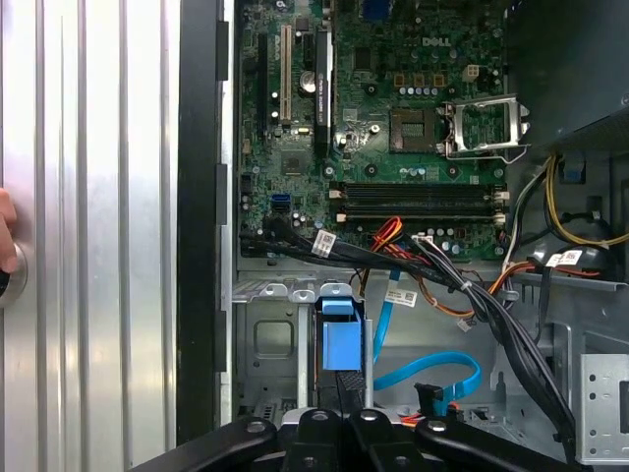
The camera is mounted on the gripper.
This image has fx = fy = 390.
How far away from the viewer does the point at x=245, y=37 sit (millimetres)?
Close to 358 millimetres.
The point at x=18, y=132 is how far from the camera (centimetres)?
Close to 36.8 centimetres.
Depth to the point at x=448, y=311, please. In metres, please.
The camera is 0.352 metres from the point at x=448, y=311.
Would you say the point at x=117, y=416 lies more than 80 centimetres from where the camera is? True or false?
False
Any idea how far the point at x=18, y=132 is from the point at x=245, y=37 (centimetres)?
Estimated: 23.4 centimetres.
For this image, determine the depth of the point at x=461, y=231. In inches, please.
Maybe 13.8 inches.
